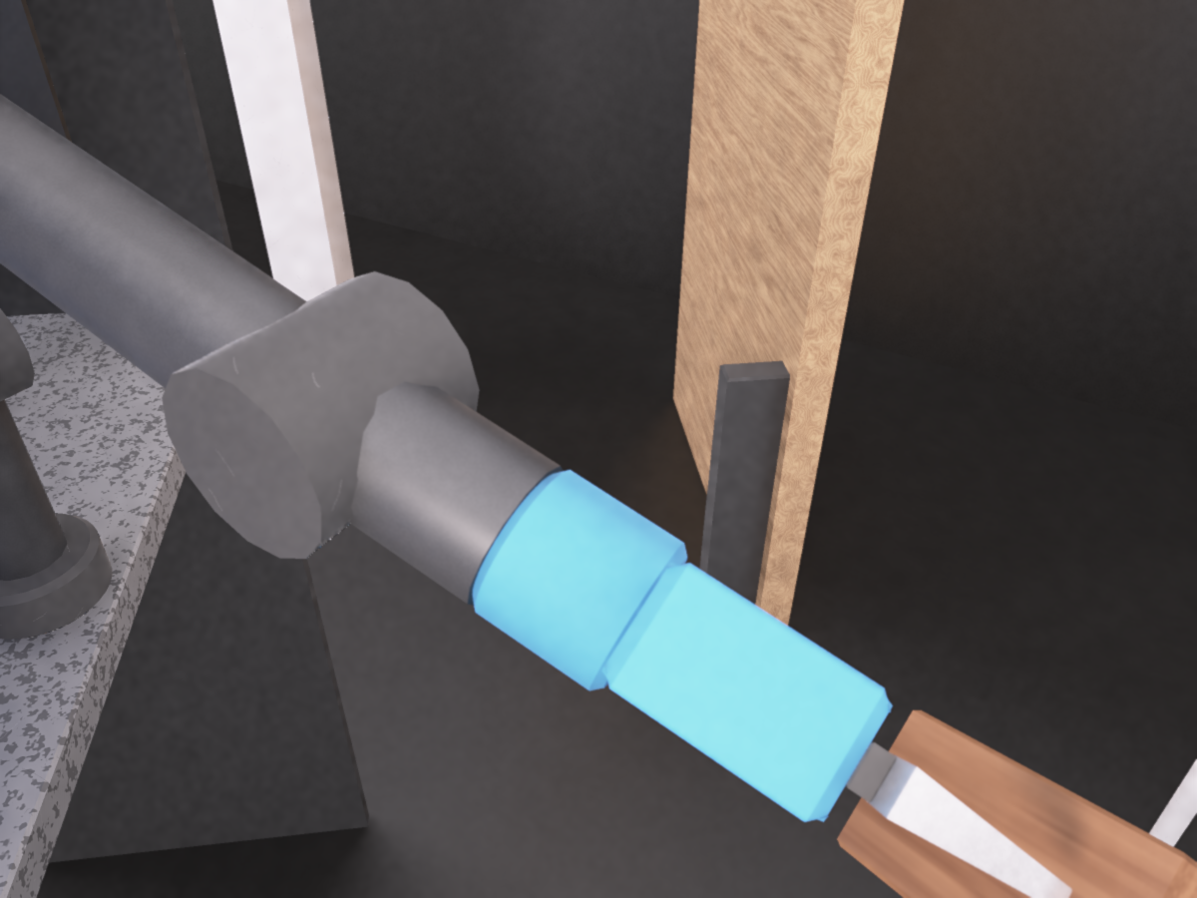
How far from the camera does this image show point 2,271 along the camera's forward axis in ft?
2.782

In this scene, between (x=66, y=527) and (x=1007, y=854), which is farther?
(x=66, y=527)

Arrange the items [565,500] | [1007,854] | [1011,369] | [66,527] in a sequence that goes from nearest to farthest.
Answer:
[1007,854], [565,500], [66,527], [1011,369]

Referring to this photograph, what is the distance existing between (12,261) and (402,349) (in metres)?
0.140

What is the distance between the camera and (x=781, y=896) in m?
1.343

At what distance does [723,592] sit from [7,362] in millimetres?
449

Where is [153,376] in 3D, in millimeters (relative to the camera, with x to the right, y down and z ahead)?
(-137, -22, 292)

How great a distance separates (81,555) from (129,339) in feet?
1.128

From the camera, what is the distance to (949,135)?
2.181 m

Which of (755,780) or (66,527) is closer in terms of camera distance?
(755,780)

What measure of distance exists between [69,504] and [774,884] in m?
1.101

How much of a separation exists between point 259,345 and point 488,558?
0.279 feet

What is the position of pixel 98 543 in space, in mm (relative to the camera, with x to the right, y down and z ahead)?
(-308, 58, 584)

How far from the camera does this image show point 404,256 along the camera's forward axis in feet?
9.786

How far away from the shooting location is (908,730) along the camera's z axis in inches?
10.78

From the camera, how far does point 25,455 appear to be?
1.752ft

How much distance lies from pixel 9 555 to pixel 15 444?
0.068 m

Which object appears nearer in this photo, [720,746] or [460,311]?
[720,746]

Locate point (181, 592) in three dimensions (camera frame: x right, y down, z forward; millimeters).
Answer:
(-484, 166, 1100)

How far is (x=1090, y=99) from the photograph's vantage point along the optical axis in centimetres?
200.7

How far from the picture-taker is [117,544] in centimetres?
62.9

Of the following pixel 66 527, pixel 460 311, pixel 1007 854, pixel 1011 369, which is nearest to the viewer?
pixel 1007 854

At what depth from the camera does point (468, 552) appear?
0.253 metres
